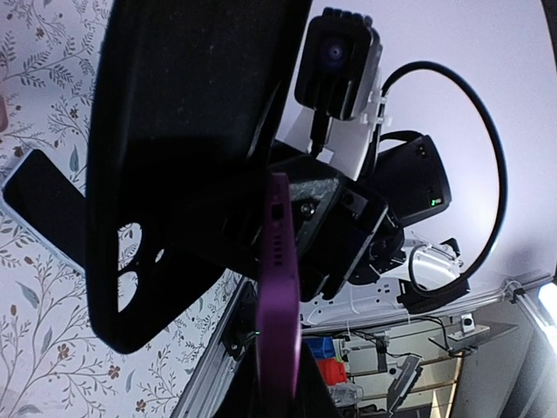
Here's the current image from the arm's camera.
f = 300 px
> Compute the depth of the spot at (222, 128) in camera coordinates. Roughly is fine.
0.09 m
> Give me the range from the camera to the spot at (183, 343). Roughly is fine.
0.40 m
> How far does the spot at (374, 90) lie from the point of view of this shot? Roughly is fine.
0.14 m
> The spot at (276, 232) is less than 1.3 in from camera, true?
No
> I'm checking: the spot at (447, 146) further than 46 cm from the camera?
Yes
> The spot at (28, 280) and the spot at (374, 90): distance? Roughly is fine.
0.31 m
